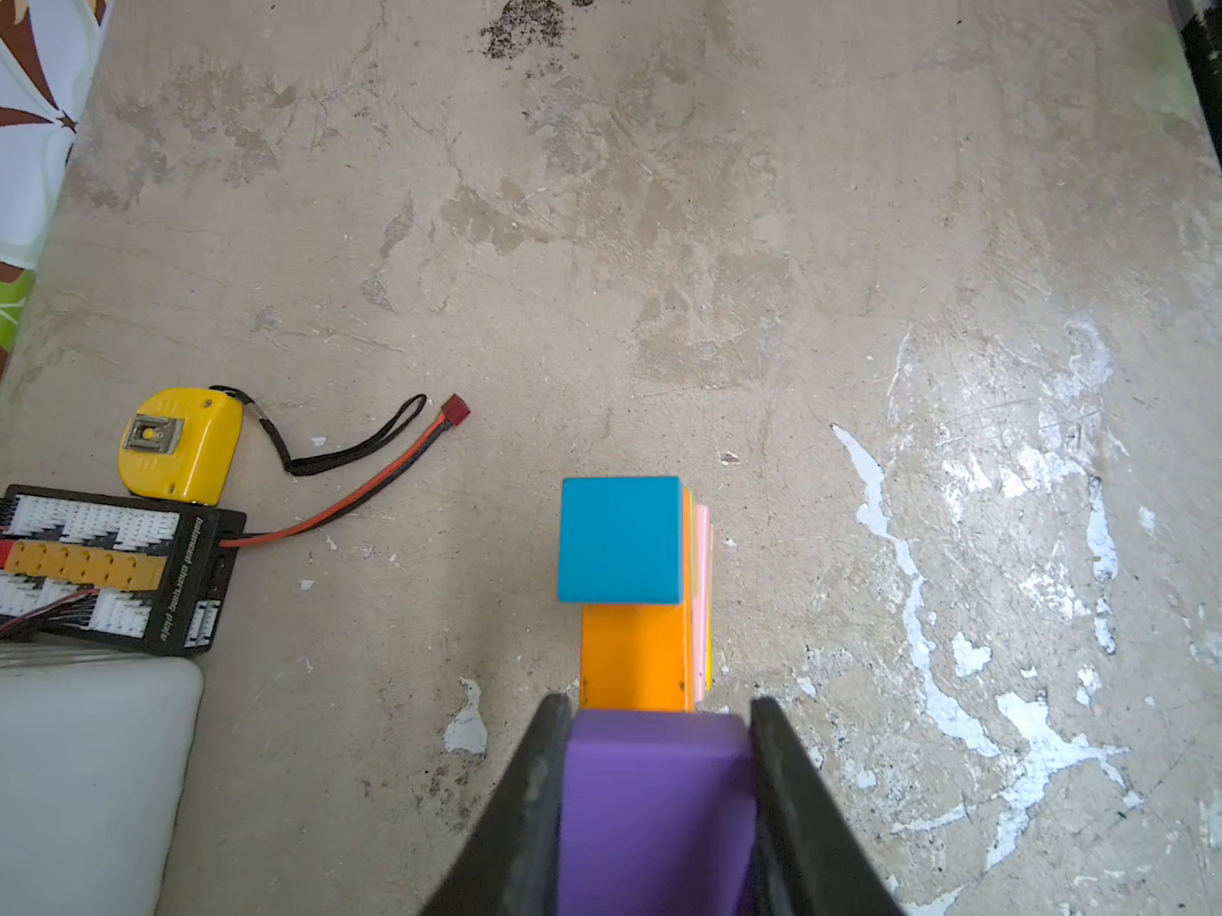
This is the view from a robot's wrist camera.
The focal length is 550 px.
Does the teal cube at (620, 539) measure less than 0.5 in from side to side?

no

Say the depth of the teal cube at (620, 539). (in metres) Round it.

It's about 0.13 m away.

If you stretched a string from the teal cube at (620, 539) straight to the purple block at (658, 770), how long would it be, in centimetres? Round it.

roughly 5 cm

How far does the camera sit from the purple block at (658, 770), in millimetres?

That's 86 mm.

